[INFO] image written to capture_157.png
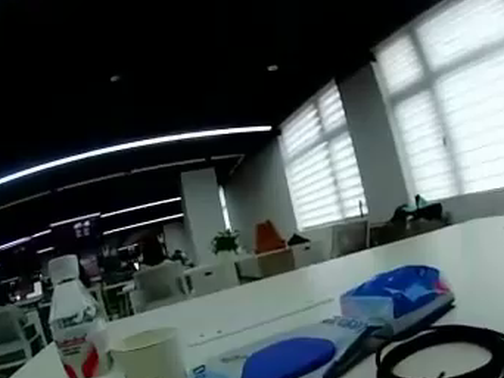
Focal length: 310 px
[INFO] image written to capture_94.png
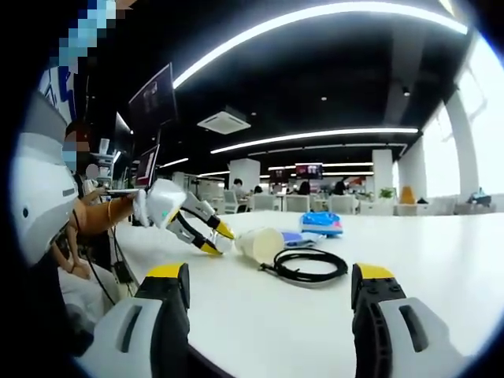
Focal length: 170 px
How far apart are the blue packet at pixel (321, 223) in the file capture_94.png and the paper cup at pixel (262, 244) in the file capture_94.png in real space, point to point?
0.27 meters
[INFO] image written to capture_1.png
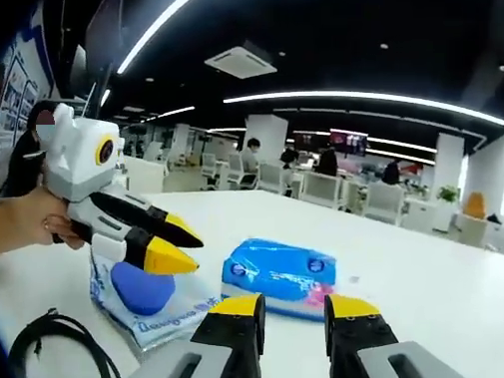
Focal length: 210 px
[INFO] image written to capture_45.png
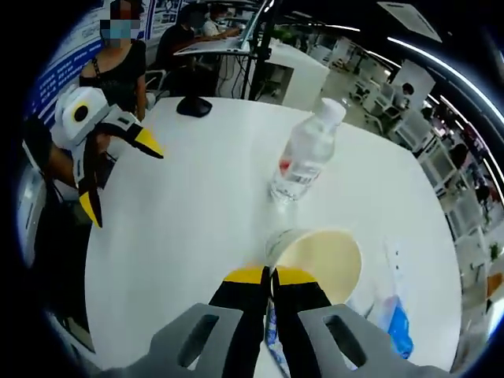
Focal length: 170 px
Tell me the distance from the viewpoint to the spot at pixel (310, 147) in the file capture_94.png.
4.76 meters
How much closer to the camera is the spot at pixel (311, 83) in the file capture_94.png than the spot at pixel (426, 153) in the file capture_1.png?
1.39 meters
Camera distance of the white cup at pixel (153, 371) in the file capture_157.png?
0.24 meters
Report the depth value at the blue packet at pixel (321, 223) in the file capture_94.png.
0.49 meters
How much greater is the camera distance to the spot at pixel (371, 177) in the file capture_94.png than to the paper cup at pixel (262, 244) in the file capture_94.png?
4.22 meters
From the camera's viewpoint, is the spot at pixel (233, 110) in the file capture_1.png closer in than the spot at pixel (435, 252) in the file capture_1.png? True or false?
False
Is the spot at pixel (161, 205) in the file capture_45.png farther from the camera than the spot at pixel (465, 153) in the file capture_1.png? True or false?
False
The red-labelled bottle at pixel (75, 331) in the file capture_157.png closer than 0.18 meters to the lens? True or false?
False
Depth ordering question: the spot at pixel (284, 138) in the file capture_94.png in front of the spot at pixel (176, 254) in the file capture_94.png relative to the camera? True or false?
False
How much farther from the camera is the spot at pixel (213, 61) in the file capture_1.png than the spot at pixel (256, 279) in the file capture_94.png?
2.91 meters
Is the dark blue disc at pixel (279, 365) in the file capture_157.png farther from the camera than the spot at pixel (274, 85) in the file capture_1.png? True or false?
False
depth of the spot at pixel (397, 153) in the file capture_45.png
0.59 meters
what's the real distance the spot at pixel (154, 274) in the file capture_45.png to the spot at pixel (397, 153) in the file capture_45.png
0.91 meters
